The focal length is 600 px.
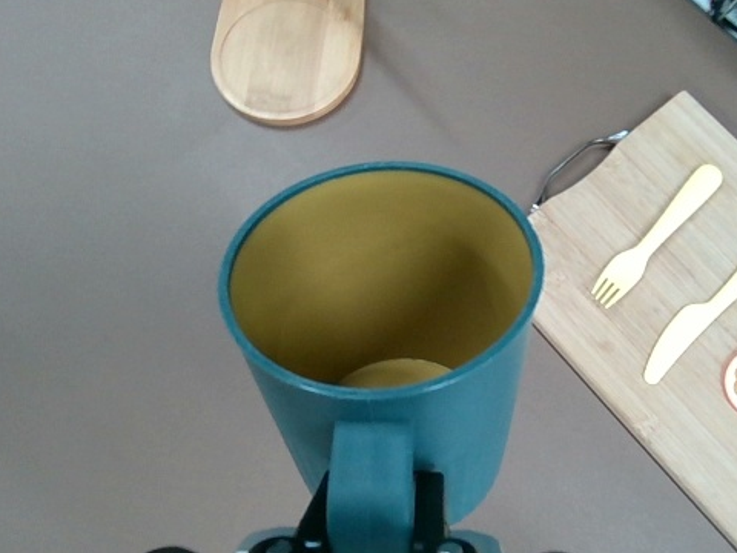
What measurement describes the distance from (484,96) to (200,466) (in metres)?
0.399

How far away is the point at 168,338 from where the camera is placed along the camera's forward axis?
506mm

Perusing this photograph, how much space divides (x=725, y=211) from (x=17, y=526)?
2.037 ft

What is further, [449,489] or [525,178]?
[525,178]

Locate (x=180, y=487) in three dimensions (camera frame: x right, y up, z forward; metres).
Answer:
(-0.147, -0.166, 0.471)

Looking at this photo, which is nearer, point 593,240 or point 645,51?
point 593,240

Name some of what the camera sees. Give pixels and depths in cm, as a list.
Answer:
- cup [383, 298]: 22.0 cm

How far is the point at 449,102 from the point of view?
1.779 ft

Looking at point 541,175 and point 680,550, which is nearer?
point 680,550

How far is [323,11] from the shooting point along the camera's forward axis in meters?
0.568

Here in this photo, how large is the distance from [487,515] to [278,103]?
0.391m

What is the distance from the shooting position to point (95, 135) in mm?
566

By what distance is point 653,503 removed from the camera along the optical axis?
1.418 feet

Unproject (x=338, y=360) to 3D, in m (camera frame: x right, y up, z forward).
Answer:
(-0.011, -0.033, 0.233)

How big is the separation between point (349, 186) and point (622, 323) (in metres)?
0.344

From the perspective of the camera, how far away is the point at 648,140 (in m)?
0.495

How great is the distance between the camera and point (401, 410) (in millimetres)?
137

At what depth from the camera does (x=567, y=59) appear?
0.543 meters
